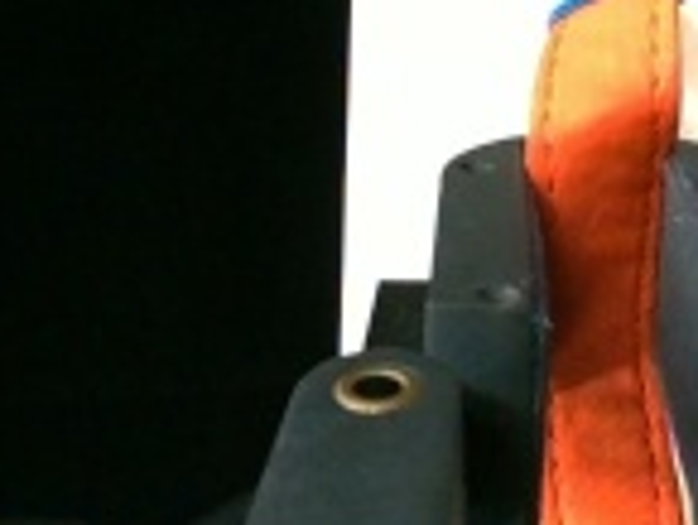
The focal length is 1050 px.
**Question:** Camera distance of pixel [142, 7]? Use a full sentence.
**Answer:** As far as I can tell, pixel [142, 7] is 50.9 inches from the camera.

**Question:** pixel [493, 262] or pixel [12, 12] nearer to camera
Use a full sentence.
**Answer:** Measured from the camera, the closer of pixel [493, 262] and pixel [12, 12] is pixel [493, 262].

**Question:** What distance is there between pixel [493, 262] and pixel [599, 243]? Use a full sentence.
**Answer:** In the real scene, pixel [493, 262] and pixel [599, 243] are separated by 1.0 inches, point to point.

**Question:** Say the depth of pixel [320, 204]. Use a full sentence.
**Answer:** Pixel [320, 204] lies at roughly 57.0 inches from the camera.

